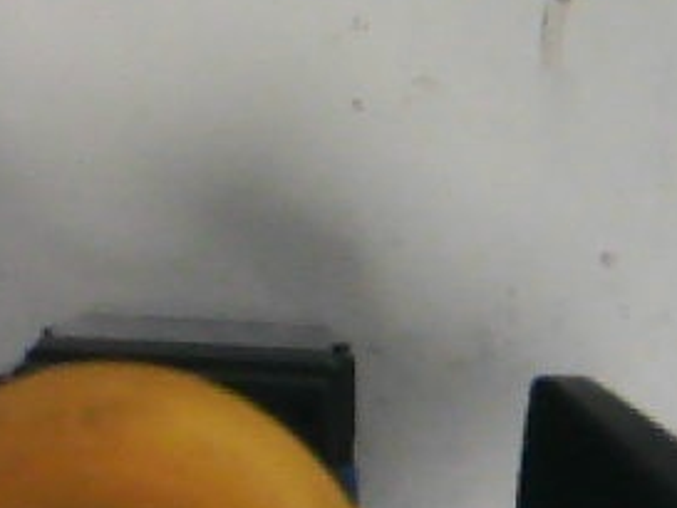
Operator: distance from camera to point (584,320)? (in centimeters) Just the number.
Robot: 17.9
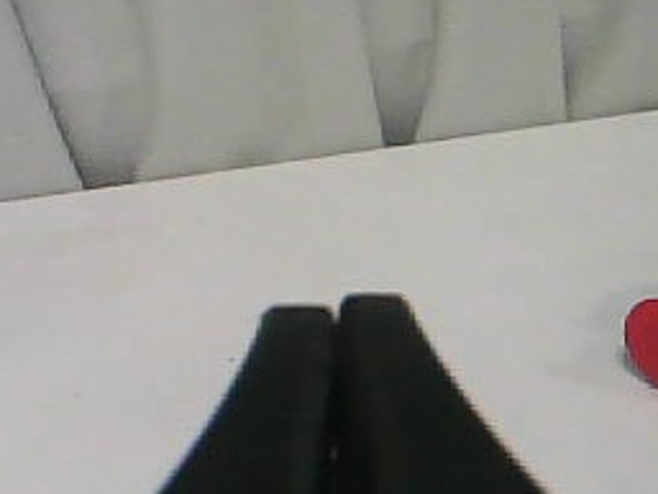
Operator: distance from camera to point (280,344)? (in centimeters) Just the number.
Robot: 10.9
